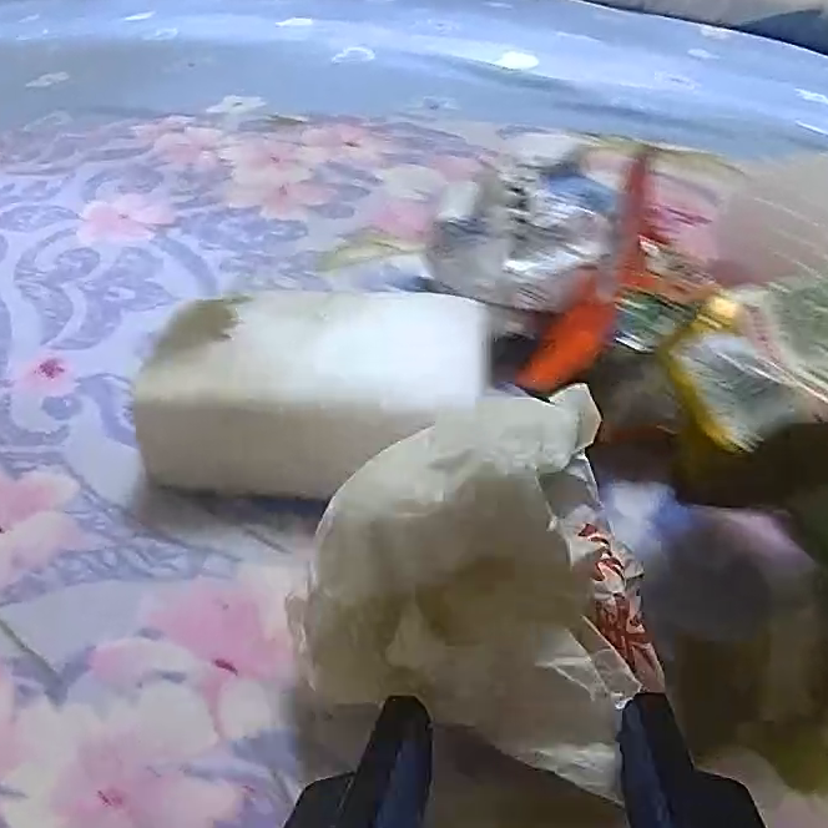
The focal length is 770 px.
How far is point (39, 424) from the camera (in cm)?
18.0
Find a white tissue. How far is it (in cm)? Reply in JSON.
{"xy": [462, 555], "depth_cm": 11.0}
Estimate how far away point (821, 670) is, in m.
0.159
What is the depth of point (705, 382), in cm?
12.0
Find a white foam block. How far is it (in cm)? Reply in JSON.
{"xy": [274, 392], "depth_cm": 15.6}
